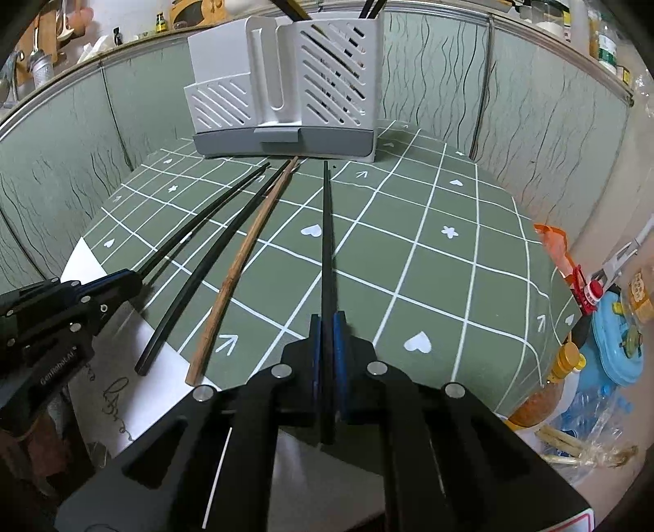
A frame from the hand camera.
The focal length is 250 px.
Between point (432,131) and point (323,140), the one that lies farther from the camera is point (432,131).
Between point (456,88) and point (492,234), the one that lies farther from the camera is point (456,88).
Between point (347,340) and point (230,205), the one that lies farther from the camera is point (230,205).
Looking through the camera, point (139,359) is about twelve centimetres away.
